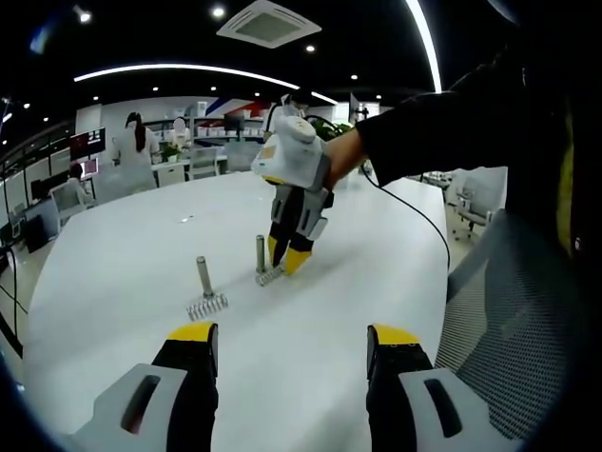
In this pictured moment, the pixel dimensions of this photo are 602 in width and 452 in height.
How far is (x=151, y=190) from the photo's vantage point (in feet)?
2.65

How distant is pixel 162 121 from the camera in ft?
12.16

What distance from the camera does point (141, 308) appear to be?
184 mm

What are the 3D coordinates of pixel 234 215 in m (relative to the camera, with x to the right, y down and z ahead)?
(-0.175, -0.028, 0.511)

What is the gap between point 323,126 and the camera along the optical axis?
2.802 ft

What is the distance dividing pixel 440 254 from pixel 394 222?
0.19 m

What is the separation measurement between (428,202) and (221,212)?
92.9cm

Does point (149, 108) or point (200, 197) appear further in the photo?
point (149, 108)

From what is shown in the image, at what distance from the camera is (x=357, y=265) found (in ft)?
1.06

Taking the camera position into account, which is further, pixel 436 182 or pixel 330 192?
pixel 436 182

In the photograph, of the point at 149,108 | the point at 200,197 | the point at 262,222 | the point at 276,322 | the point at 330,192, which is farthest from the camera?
the point at 149,108

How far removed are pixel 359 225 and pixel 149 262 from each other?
1.555 feet

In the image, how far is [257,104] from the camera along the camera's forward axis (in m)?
5.49

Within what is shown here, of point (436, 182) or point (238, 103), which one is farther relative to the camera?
point (238, 103)

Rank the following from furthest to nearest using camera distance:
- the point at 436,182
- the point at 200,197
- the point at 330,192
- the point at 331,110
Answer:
the point at 331,110 → the point at 436,182 → the point at 200,197 → the point at 330,192

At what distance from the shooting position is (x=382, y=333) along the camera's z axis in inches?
3.40

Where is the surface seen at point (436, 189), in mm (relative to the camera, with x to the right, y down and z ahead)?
(1089, -301, 1342)

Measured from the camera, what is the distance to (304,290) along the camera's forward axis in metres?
0.26

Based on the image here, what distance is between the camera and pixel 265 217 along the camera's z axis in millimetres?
507

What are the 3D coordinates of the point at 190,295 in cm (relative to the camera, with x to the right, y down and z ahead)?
(-14.7, 9.2, 22.8)

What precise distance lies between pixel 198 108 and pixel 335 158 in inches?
230.75

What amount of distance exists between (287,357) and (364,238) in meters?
0.32

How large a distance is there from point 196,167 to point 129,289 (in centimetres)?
292.4
